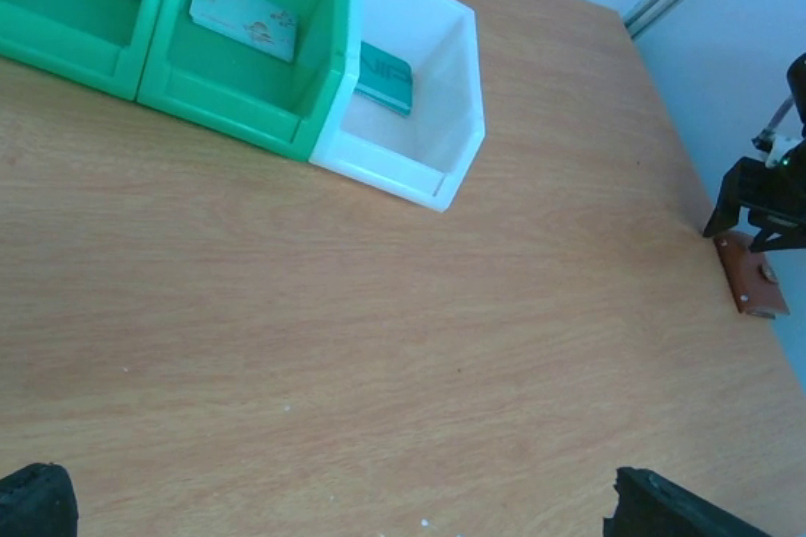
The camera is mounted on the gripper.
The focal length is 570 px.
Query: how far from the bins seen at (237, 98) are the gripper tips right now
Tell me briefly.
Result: The Euclidean distance from the gripper fingertips to the bins seen at (237, 98) is 342 millimeters.
